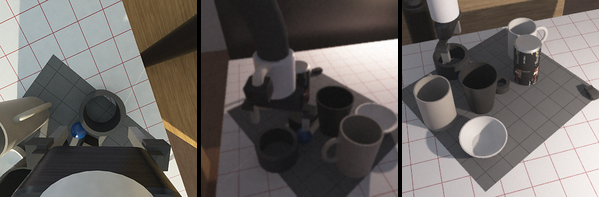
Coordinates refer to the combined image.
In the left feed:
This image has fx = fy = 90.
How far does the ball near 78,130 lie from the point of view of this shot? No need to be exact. 0.19 meters
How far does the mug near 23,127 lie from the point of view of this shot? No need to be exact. 0.15 meters
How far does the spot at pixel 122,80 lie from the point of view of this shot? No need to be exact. 0.22 meters
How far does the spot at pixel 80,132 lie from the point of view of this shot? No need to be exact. 0.20 meters
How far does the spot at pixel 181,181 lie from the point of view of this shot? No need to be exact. 0.27 meters
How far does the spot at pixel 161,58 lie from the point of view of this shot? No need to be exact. 0.35 meters
